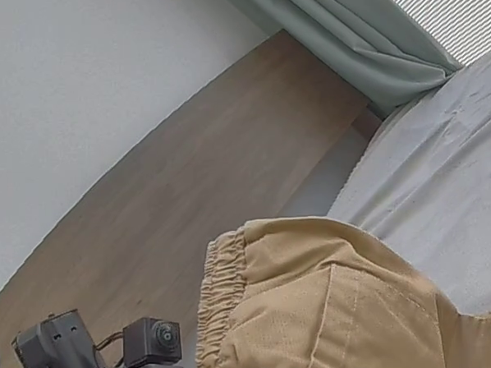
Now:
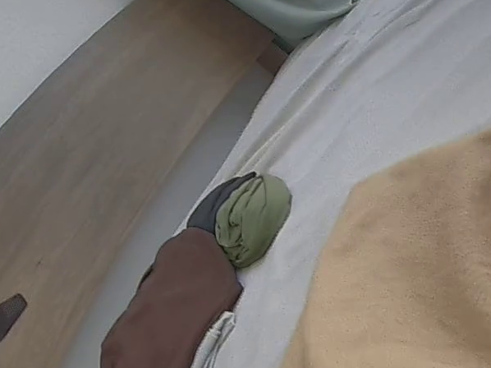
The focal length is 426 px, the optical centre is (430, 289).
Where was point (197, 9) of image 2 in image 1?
[298, 71]
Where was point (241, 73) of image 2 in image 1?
[338, 136]
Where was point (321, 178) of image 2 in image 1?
[444, 266]
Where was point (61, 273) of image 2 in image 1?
[160, 314]
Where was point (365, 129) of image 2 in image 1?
[486, 225]
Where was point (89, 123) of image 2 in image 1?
[195, 174]
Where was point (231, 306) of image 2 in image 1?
out of view
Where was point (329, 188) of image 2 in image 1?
[454, 280]
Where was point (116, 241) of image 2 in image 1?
hidden
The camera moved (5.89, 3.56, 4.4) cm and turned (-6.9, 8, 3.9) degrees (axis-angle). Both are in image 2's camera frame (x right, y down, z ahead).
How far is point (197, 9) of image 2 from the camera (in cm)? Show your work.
Match in image 1: (298, 71)
Lens distortion: too large to triangulate
Depth: about 103.6 cm
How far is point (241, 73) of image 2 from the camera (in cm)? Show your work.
Match in image 1: (338, 136)
Lens distortion: too large to triangulate
Depth: about 113.1 cm
